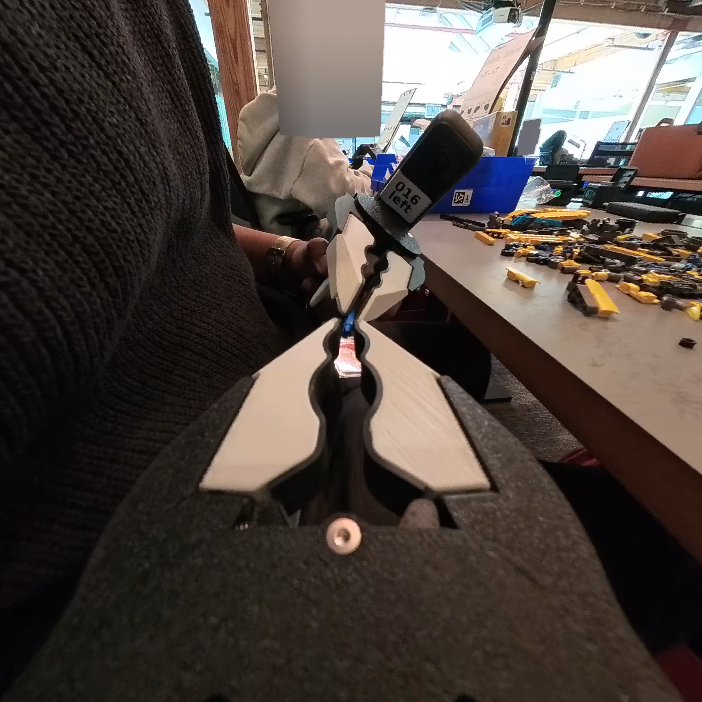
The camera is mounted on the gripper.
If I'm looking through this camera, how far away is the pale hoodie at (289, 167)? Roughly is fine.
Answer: 99cm
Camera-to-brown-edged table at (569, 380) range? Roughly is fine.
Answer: 17cm
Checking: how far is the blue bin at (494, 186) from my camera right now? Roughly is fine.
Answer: 60cm
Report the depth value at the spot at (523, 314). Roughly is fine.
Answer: 23cm
